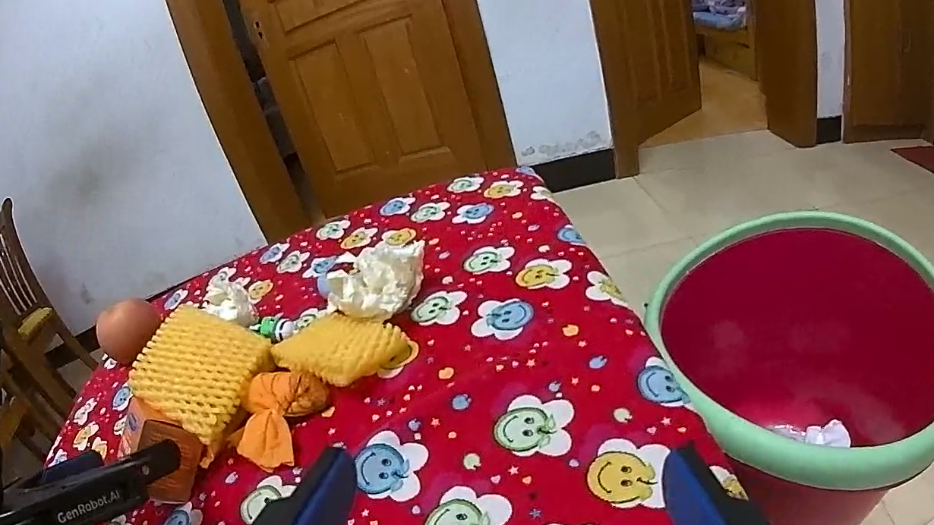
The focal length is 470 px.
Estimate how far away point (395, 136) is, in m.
1.68
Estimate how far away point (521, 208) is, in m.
0.40
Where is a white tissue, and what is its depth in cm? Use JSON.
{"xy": [385, 279], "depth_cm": 29.3}
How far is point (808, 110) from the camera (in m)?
1.51
